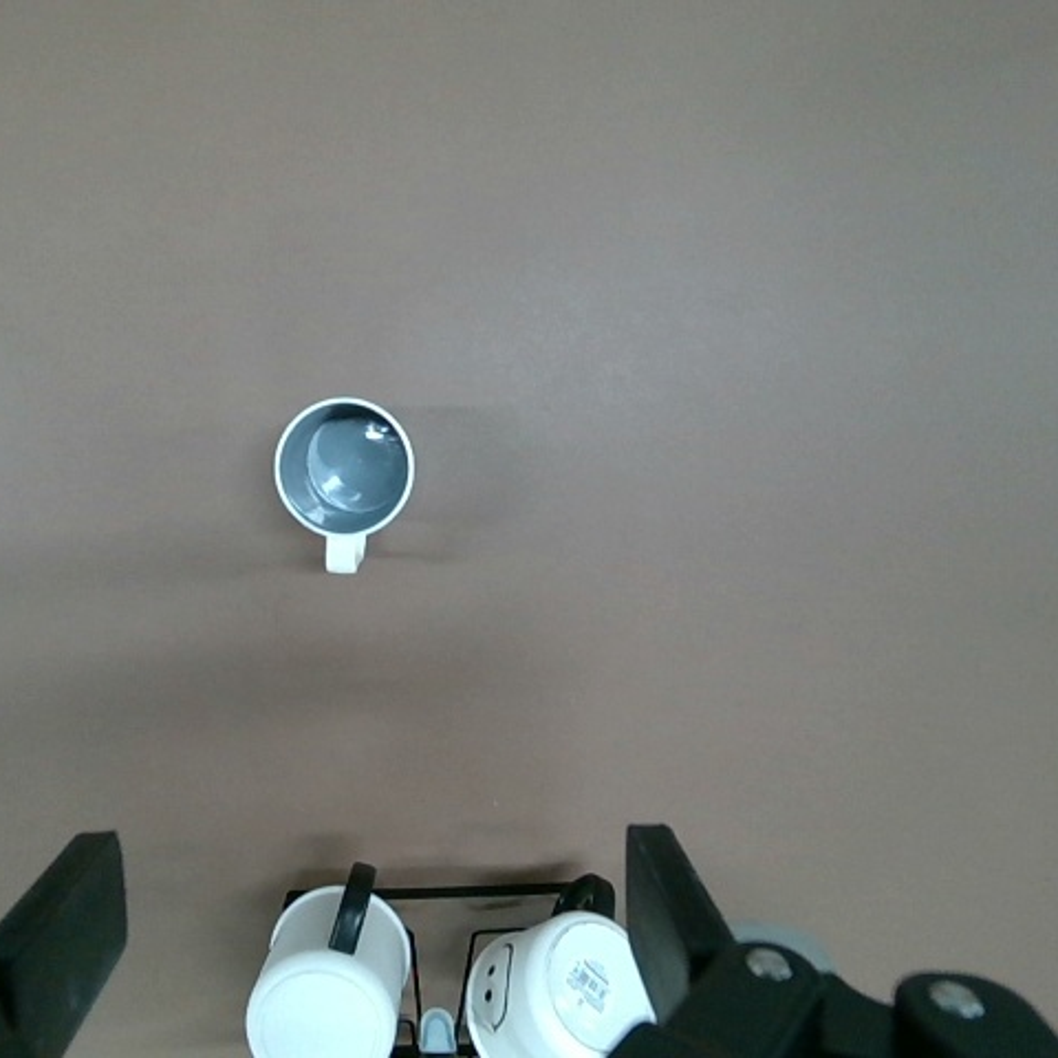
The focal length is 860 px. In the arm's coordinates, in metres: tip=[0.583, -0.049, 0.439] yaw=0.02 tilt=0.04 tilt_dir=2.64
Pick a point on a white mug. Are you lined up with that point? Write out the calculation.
White mug: at (552, 986)
Where the gripper would land: (435, 556)
Error right in the image ≈ 0.067 m
Error up in the image ≈ -0.221 m
Image right, in the arm's axes = (cos(yaw), sin(yaw)) = (cos(0.02), sin(0.02)) = (1.000, 0.020)
Image up, in the arm's axes = (-sin(yaw), cos(yaw)) = (-0.020, 1.000)
Move = error right * image right + error up * image up = 0.067 * (1.000, 0.020) + (-0.221) * (-0.020, 1.000) = (0.071, -0.220) m
New position = tip + move = (0.583, -0.049) + (0.071, -0.220) = (0.654, -0.269) m
Distance to move = sqrt(0.071^2 + (-0.220)^2) = 0.231 m
Lined up (within 0.02 m)? 0.231 >= 0.02, so no
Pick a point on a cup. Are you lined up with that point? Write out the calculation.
Cup: at (342, 452)
Where the gripper would land: (435, 556)
Error right in the image ≈ -0.064 m
Error up in the image ≈ 0.074 m
Image right, in the arm's axes = (cos(yaw), sin(yaw)) = (cos(0.02), sin(0.02)) = (1.000, 0.020)
Image up, in the arm's axes = (-sin(yaw), cos(yaw)) = (-0.020, 1.000)
Move = error right * image right + error up * image up = -0.064 * (1.000, 0.020) + 0.074 * (-0.020, 1.000) = (-0.065, 0.073) m
New position = tip + move = (0.583, -0.049) + (-0.065, 0.073) = (0.518, 0.024) m
Distance to move = sqrt((-0.065)^2 + 0.073^2) = 0.098 m
Lined up (within 0.02 m)? 0.098 >= 0.02, so no
